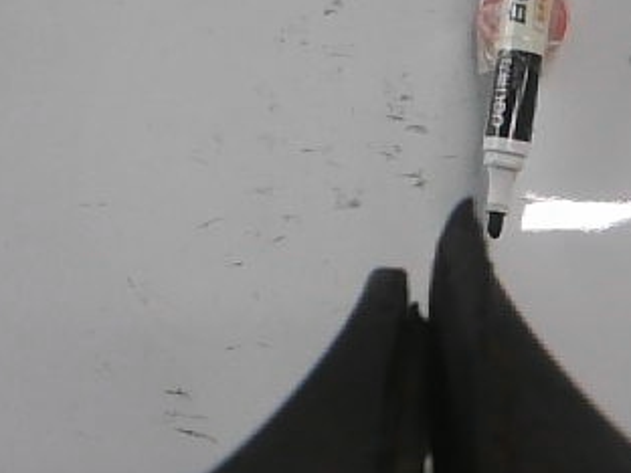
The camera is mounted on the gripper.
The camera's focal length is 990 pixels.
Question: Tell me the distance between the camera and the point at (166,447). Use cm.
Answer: 33 cm

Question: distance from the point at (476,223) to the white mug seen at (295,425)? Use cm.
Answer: Not in the image

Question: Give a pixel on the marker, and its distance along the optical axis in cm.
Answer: (522,13), 30 cm

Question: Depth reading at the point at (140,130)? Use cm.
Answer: 34 cm

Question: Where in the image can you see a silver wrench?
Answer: No silver wrench in this image

